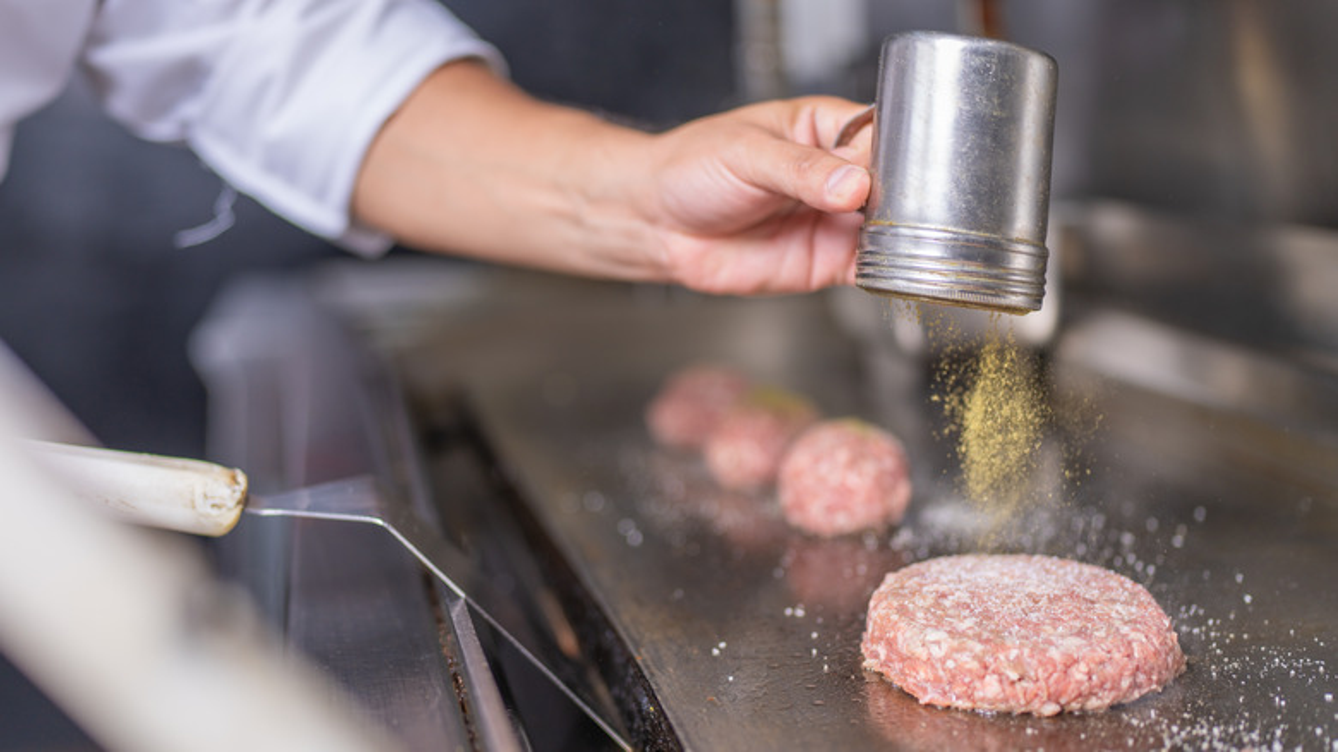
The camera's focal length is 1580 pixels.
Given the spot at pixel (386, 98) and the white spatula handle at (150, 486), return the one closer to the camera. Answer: the white spatula handle at (150, 486)
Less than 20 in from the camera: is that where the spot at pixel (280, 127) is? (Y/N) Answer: N
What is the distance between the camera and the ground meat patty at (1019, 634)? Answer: 56.2 cm
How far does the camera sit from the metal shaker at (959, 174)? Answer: 54.0 cm
